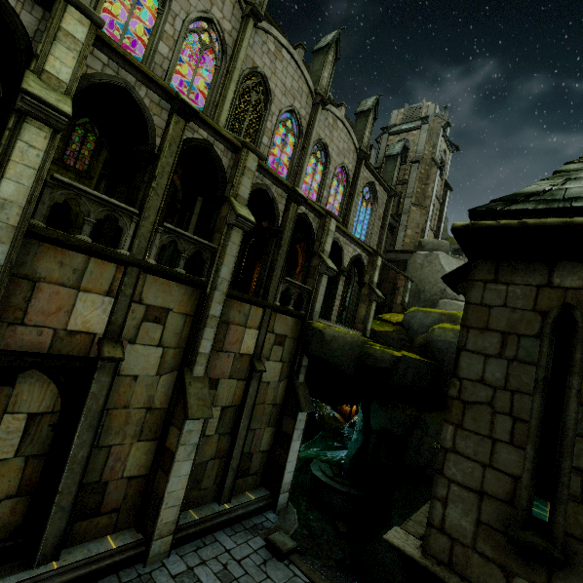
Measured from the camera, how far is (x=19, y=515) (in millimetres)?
7693

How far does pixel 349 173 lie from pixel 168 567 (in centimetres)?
2343

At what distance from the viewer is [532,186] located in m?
4.57

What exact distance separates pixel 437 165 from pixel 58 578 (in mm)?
35863

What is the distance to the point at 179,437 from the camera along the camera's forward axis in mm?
9740

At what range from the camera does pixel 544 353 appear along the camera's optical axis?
12.0 ft

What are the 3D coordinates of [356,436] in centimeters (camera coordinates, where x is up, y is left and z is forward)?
(-904, -403, 1972)

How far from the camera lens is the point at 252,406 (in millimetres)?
13123

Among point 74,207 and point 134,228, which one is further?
point 74,207

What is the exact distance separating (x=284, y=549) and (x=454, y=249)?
33487 mm

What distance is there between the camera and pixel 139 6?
71.0 feet

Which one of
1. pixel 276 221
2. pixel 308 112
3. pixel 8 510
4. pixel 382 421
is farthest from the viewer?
pixel 308 112

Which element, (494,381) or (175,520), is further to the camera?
(175,520)

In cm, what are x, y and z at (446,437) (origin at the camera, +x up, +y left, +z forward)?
(-185, -197, 403)

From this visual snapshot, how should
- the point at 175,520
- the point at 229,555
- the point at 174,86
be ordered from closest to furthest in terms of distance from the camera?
1. the point at 175,520
2. the point at 229,555
3. the point at 174,86

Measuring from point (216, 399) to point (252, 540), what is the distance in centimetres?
530

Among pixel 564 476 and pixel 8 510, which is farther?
pixel 8 510

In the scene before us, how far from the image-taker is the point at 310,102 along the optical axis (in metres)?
19.1

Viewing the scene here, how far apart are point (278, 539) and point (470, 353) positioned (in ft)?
37.4

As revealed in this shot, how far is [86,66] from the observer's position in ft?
26.3

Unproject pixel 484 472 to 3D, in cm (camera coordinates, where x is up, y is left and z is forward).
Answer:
(-211, -225, 373)

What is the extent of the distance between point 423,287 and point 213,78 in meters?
21.1

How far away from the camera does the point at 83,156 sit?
2522 cm
